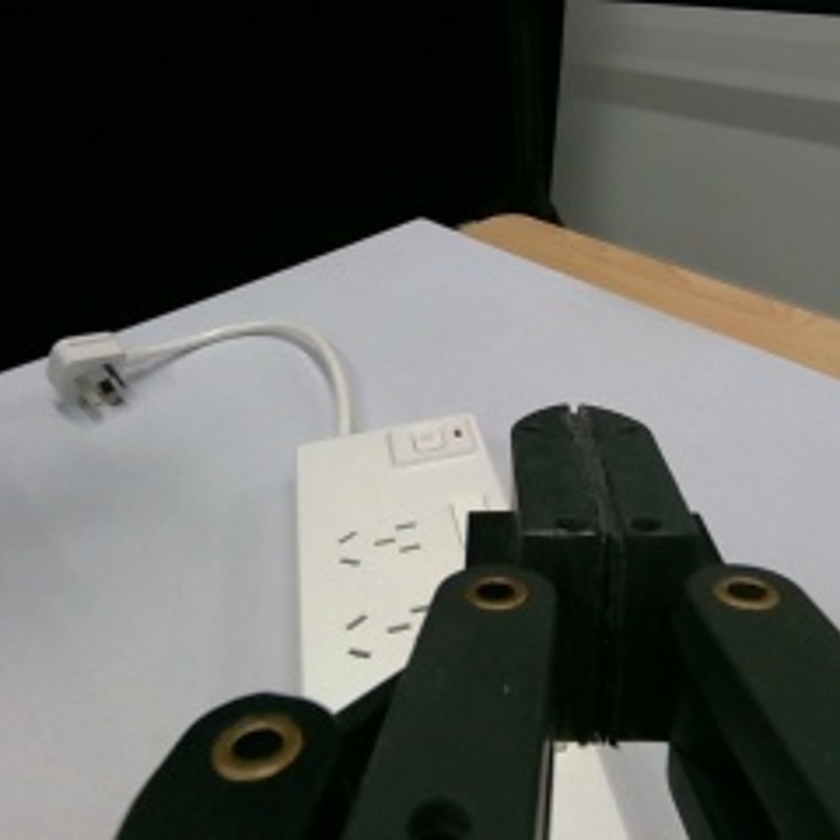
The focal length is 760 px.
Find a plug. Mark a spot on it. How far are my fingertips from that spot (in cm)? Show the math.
Where the fingertips would meet: at (566, 463), depth ≈ 11.2 cm
Plug: at (89, 358), depth ≈ 41.9 cm
Forward = object depth − fingertip depth = 41.9 − 11.2 = 30.7 cm
Right of the fingertips ≈ -23.9 cm
Down from the fingertips ≈ -4.0 cm
Distance = √(forward² + right² + down²) = √(30.7² + (-23.9)² + (-4.0)²) = 39.1 cm
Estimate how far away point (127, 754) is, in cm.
25.6
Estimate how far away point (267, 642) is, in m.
0.291
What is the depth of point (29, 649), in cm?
29.5
